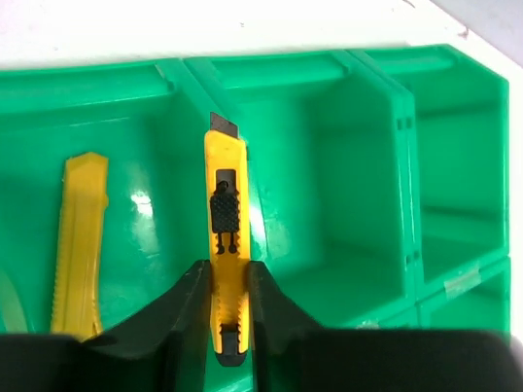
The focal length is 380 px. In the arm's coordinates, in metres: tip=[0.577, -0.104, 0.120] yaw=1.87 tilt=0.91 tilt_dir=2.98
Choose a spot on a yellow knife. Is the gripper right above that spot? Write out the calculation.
Yellow knife: pixel (226, 207)
Going straight down, the gripper lands at: (228, 268)
Gap right in the picture ≈ -0.008 m
Gap up in the picture ≈ 0.024 m
Picture right, in the arm's axes = (cos(yaw), sin(yaw)) = (cos(1.87), sin(1.87)) = (-0.295, 0.956)
Picture up, in the arm's axes = (-sin(yaw), cos(yaw)) = (-0.956, -0.295)
Move = gap right × picture right + gap up × picture up = -0.008 × (-0.295, 0.956) + 0.024 × (-0.956, -0.295) = (-0.021, -0.015) m
Goal = tip + move = (0.577, -0.104) + (-0.021, -0.015) = (0.556, -0.119) m
Length of the move = √((-0.021)² + (-0.015)²) = 0.026 m
Lined up (within 0.02 m)? 0.026 ≥ 0.02, so no
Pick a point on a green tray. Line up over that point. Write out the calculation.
Green tray: pixel (460, 134)
Going straight down, the gripper lands at: (228, 268)
Gap right in the picture ≈ 0.242 m
Gap up in the picture ≈ 0.075 m
Picture right, in the arm's axes = (cos(yaw), sin(yaw)) = (cos(1.87), sin(1.87)) = (-0.295, 0.956)
Picture up, in the arm's axes = (-sin(yaw), cos(yaw)) = (-0.956, -0.295)
Move = gap right × picture right + gap up × picture up = 0.242 × (-0.295, 0.956) + 0.075 × (-0.956, -0.295) = (-0.143, 0.209) m
Goal = tip + move = (0.577, -0.104) + (-0.143, 0.209) = (0.434, 0.105) m
Length of the move = √((-0.143)² + 0.209²) = 0.253 m
Lined up to begin with (within 0.02 m)? 0.253 ≥ 0.02, so no
